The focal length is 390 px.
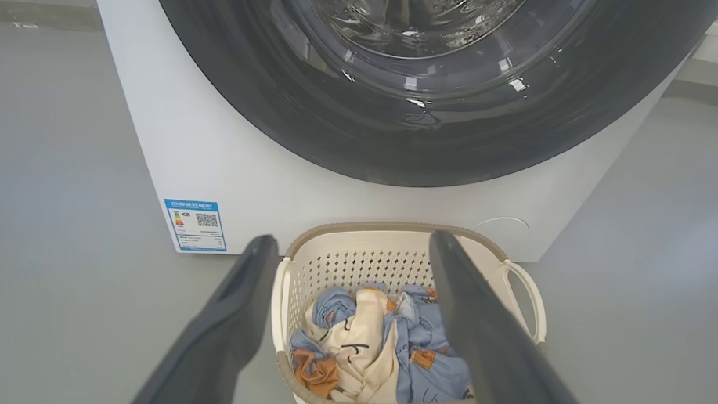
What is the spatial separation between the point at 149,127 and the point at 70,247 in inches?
11.69

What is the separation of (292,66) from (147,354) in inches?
15.60

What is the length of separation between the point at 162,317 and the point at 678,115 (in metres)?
1.44

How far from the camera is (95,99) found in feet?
2.64

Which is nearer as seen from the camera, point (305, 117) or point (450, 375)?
point (305, 117)

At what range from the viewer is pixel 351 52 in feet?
1.24

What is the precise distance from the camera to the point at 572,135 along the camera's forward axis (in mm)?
391

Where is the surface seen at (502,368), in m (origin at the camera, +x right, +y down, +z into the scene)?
(0.026, 0.031, 0.073)

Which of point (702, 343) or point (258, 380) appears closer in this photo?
point (258, 380)

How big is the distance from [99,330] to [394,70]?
1.586 ft

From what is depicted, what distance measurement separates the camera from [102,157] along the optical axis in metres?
0.70

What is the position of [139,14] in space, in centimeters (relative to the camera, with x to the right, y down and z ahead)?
(-19.0, -16.2, 32.4)

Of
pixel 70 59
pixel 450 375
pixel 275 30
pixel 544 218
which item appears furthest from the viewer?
pixel 70 59

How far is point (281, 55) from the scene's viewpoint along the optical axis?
0.34 metres

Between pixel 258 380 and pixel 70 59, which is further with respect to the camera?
pixel 70 59

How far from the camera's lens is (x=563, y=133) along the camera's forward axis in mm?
389

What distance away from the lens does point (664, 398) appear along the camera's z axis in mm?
533

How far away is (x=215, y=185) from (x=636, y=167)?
3.133 ft

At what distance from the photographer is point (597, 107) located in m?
0.37

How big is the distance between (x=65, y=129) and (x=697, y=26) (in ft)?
3.13

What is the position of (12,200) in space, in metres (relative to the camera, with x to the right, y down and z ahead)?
(-0.551, -0.001, 0.609)

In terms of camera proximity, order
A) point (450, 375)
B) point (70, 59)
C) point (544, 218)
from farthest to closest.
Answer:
point (70, 59) → point (544, 218) → point (450, 375)

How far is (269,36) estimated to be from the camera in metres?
0.33
